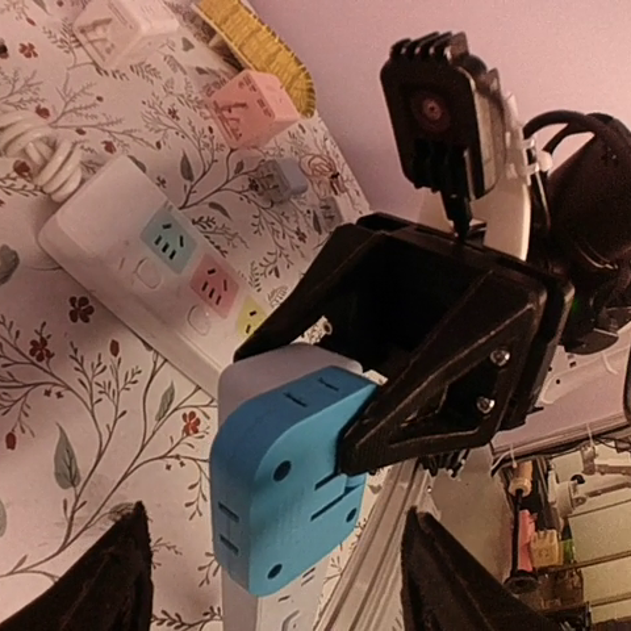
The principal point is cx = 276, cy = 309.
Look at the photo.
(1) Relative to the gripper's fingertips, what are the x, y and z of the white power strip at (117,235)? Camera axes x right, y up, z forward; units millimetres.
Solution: (-87, 92, 140)
